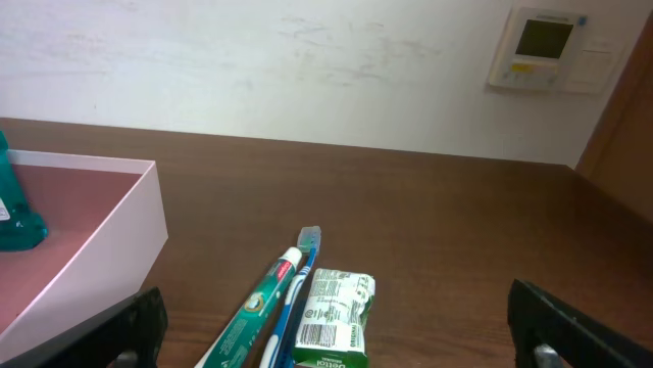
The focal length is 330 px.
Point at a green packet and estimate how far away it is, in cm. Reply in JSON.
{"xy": [330, 340], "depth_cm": 23.6}
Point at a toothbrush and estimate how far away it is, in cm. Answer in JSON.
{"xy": [309, 238], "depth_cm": 36.2}
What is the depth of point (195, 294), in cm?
29.8
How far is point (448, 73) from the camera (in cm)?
57.3
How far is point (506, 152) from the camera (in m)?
0.654
